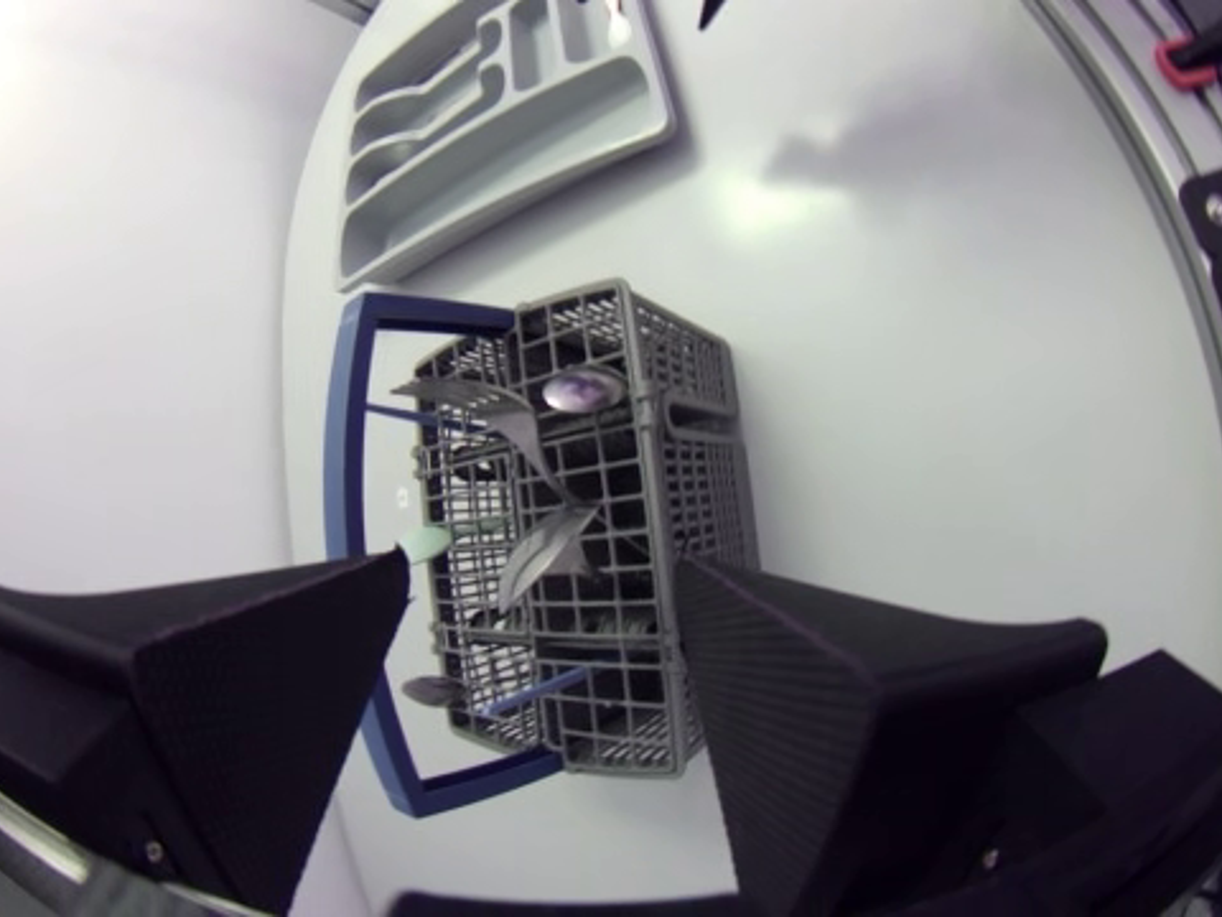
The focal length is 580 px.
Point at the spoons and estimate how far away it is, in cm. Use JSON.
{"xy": [576, 385], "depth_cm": 23.0}
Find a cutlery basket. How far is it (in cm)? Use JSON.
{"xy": [701, 459], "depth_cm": 27.3}
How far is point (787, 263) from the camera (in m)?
0.317
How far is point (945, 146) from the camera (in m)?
0.255
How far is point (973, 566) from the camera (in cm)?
23.8
